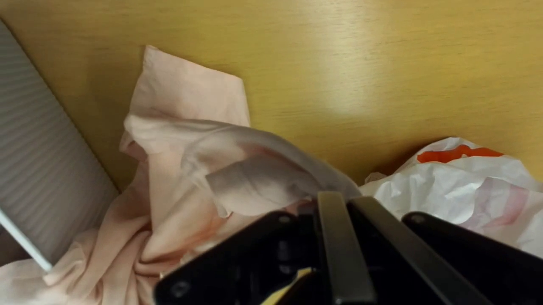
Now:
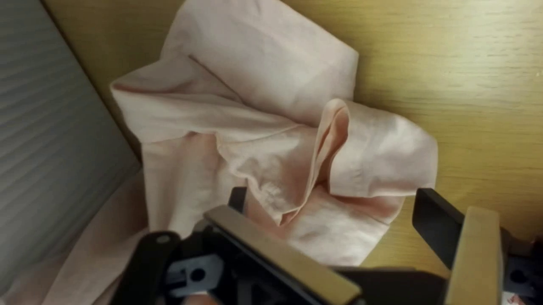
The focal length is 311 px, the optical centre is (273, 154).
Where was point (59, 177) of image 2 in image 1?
[80, 187]
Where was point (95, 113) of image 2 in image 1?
[87, 149]
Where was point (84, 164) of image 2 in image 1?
[89, 180]
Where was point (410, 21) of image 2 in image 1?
[278, 72]
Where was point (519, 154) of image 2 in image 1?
[349, 135]
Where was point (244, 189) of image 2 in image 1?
on the gripper
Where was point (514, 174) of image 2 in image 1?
[351, 146]
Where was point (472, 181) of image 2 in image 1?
[332, 155]
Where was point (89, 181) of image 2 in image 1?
[95, 191]
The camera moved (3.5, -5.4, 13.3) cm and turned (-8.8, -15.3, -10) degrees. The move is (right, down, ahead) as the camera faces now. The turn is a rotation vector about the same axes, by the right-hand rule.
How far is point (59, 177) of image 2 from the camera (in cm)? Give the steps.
In image 1: (80, 187)
Lens distortion: small
Without the rotation = (80, 187) rotated by (8.8, 15.3, 10) degrees = (182, 115)
Parallax in x = 182 - 59 = 123 px
Pixels from centre = 182 - 273 = -91 px
Depth = (focal length · move right - pixels from centre · move ahead) / parallax = (311 · 3.5 - (-91) · 13.3) / 123 = (1088.5 - (-1210.3)) / 123 = 2298.8 / 123 = 18.7 cm
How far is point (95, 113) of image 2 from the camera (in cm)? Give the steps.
In image 1: (87, 149)
Lens distortion: small
Without the rotation = (87, 149) rotated by (8.8, 15.3, 10) degrees = (191, 81)
Parallax in x = 191 - 95 = 96 px
Pixels from centre = 191 - 273 = -82 px
Depth = (focal length · move right - pixels from centre · move ahead) / parallax = (311 · 3.5 - (-82) · 13.3) / 96 = (1088.5 - (-1090.6)) / 96 = 2179.1 / 96 = 22.7 cm
